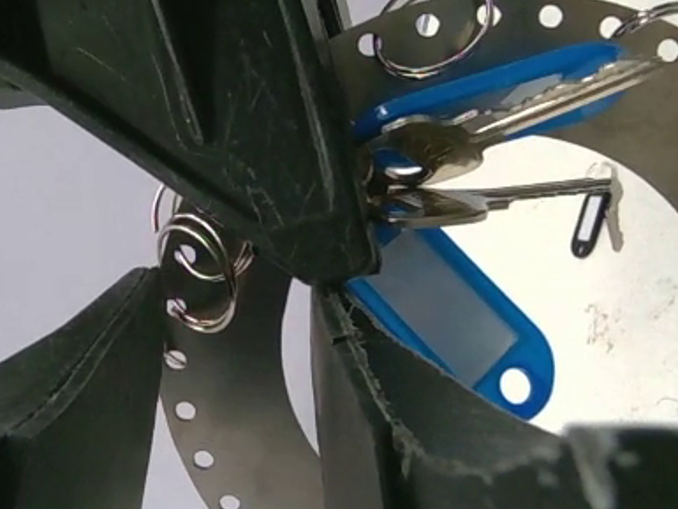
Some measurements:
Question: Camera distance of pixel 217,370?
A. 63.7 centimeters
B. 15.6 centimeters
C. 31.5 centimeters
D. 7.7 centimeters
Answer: B. 15.6 centimeters

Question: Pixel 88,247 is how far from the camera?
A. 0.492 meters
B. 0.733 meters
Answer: B. 0.733 meters

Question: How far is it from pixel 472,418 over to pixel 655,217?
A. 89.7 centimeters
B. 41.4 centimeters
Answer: B. 41.4 centimeters

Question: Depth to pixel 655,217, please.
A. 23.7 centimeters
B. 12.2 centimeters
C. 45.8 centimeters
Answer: C. 45.8 centimeters

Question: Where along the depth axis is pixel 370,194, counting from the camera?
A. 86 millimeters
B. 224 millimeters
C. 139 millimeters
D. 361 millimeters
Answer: C. 139 millimeters

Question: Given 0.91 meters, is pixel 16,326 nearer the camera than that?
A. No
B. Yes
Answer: B. Yes

